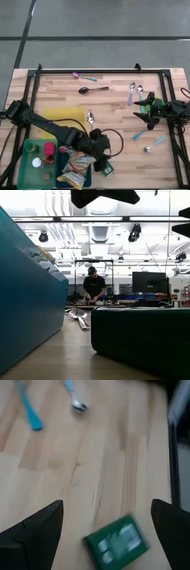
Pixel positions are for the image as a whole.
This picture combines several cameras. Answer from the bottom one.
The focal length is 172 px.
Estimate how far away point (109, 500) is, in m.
0.29
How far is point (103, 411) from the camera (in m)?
0.35
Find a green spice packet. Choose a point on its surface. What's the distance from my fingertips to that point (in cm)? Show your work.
Where the fingertips would meet: pixel (108, 506), depth ≈ 11.0 cm
Green spice packet: pixel (116, 542), depth ≈ 23.4 cm
Forward = object depth − fingertip depth = 23.4 − 11.0 = 12.4 cm
Right of the fingertips ≈ 2.4 cm
Down from the fingertips ≈ 7.1 cm
Distance = √(forward² + right² + down²) = √(12.4² + 2.4² + 7.1²) = 14.5 cm
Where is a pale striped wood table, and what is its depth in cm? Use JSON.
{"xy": [80, 470], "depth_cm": 29.4}
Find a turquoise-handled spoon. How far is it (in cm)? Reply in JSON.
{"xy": [29, 411], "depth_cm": 31.2}
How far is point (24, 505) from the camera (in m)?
0.25
